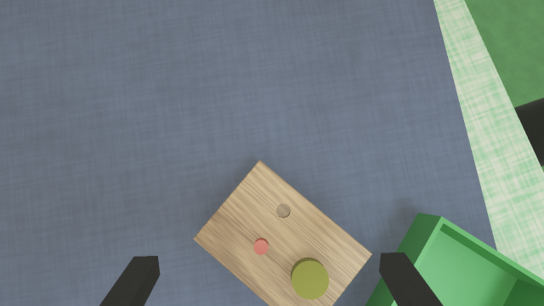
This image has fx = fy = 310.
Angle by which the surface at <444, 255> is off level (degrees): 0
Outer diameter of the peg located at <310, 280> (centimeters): 2
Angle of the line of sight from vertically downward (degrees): 7
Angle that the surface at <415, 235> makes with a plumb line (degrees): 0
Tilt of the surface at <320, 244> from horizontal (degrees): 0
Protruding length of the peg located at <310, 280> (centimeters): 1
